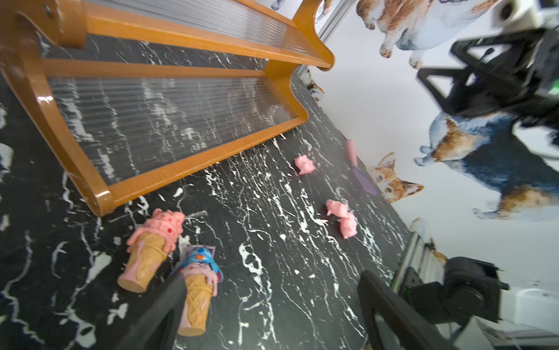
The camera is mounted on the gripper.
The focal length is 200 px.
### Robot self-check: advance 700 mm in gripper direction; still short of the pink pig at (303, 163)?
nope

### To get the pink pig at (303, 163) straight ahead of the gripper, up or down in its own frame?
down

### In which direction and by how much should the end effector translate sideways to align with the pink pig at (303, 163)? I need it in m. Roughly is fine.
0.07 right

